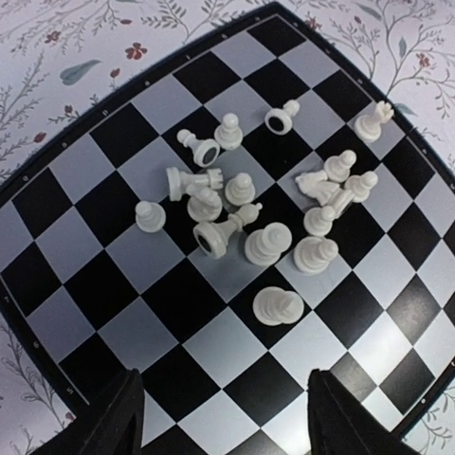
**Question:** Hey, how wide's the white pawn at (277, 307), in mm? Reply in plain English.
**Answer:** The real width of the white pawn at (277, 307) is roughly 26 mm.

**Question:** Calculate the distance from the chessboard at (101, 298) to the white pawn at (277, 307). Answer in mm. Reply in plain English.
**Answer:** From the chessboard at (101, 298) to the white pawn at (277, 307) it is 91 mm.

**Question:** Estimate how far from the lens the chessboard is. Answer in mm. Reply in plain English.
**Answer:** Relative to the camera, the chessboard sits at a depth of 159 mm.

